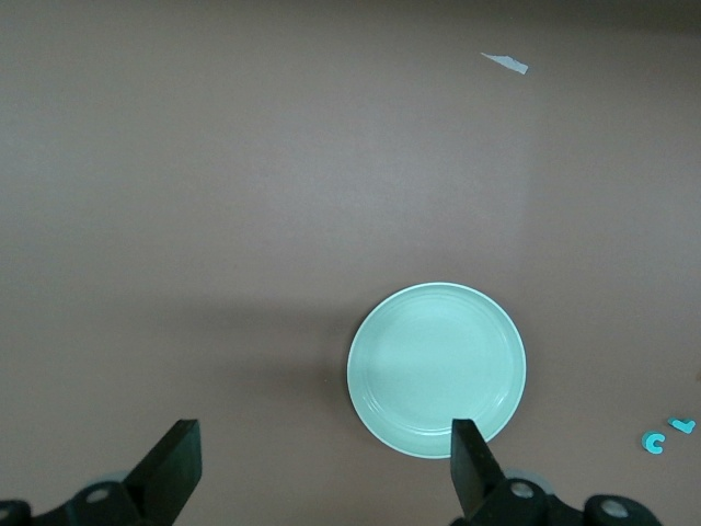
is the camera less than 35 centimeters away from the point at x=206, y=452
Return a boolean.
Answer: false
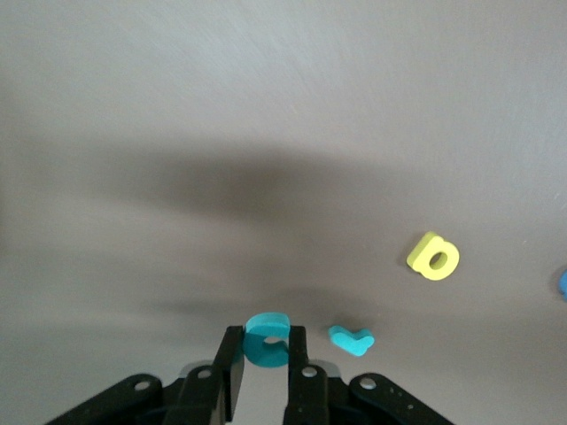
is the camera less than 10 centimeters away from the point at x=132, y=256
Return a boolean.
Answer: false
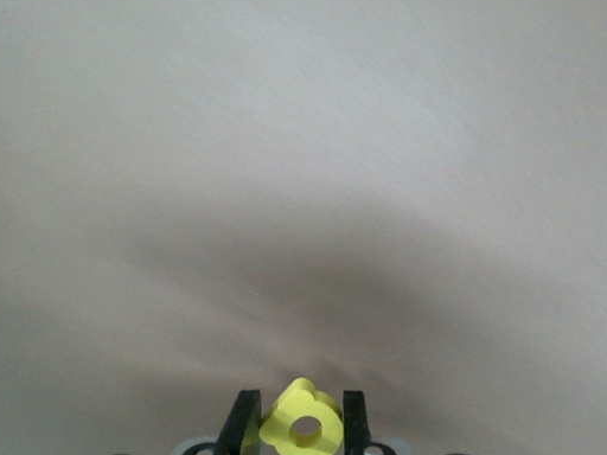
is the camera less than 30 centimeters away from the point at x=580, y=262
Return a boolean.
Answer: true
